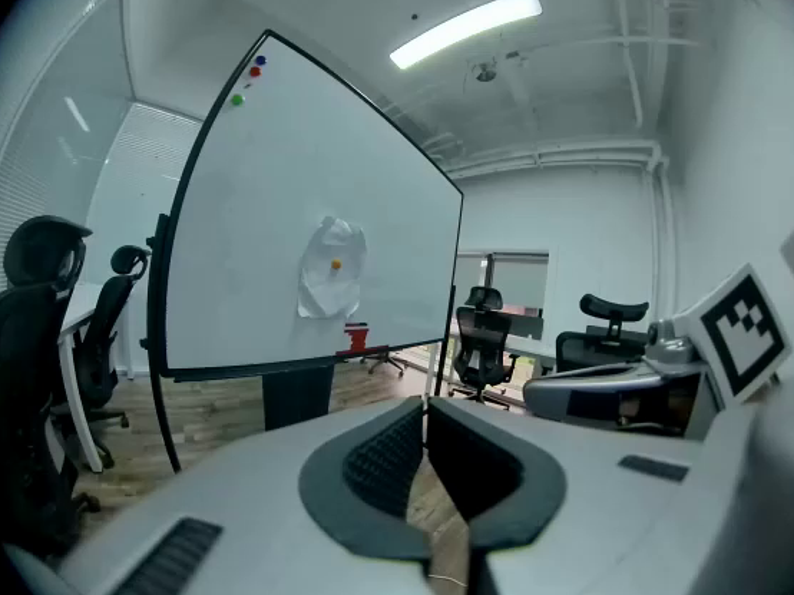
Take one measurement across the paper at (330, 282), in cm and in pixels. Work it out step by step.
Physical size ≈ 28.9 cm
Endpoints: (325, 317), (339, 220)
Size in the image = √((339 − 325)² + (317 − 220)²) = 98 px
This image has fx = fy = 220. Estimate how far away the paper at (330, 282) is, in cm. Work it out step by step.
Depth = focal length × physical size / size in the image = 220 × 28.9 / 98 = 64.9 cm
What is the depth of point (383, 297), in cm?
80.0
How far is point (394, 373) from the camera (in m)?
2.846
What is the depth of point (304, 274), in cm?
53.9
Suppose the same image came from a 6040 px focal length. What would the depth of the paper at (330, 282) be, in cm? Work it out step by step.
Depth = focal length × physical size / size in the image = 6040 × 28.9 / 98 = 1781.2 cm
